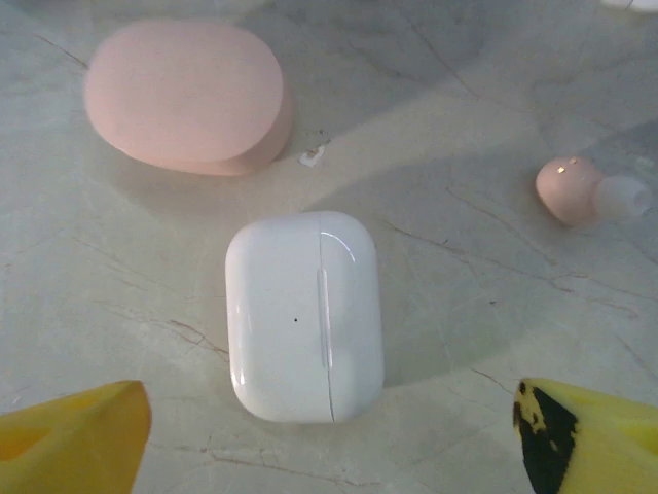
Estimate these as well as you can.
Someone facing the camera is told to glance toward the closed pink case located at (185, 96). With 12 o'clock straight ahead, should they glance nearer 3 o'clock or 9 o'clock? 3 o'clock
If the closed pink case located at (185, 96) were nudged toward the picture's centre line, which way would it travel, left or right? right
